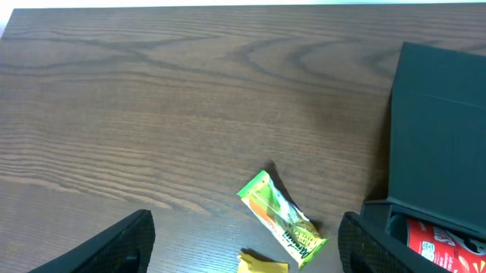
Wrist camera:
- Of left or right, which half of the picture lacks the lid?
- Left
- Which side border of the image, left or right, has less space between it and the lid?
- Right
